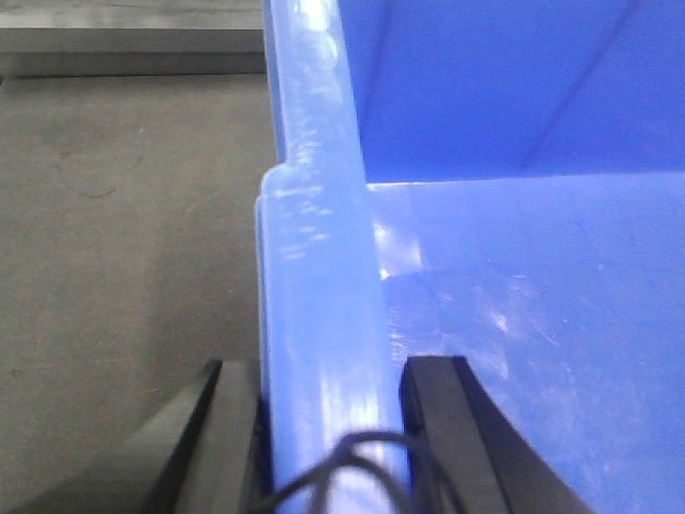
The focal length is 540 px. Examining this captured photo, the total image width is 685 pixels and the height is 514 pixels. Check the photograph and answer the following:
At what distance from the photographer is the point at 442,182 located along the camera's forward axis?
0.341m

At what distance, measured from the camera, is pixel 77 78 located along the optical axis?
78.9 centimetres

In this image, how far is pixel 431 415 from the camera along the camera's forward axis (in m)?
0.091

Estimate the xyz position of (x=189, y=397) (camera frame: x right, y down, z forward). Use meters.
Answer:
(-0.027, 0.024, 0.095)

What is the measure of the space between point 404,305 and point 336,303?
205mm

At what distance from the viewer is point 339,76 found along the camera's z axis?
0.134 m

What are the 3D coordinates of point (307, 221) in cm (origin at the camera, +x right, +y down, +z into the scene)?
(-0.7, -0.7, 10.8)

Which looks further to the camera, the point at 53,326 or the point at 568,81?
the point at 53,326

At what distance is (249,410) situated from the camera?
0.094 meters

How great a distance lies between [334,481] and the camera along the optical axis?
0.086m

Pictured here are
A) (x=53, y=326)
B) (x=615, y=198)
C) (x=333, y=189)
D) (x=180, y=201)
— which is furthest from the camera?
(x=180, y=201)

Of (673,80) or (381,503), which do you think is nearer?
(381,503)

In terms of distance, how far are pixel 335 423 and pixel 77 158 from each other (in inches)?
28.76

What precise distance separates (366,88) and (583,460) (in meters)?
0.211

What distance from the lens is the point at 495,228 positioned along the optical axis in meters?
0.327

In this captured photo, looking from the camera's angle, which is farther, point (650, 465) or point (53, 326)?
point (53, 326)

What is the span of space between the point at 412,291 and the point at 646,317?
13.3 cm

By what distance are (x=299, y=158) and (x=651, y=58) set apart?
22.5 cm

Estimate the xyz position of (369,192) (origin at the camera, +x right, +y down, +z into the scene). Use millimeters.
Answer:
(17, -41, 345)

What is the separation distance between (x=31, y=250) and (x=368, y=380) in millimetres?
633

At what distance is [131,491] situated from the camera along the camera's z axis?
69mm

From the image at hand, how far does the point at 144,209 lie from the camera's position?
0.669 metres

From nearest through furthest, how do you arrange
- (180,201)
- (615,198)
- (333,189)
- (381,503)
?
(381,503)
(333,189)
(615,198)
(180,201)
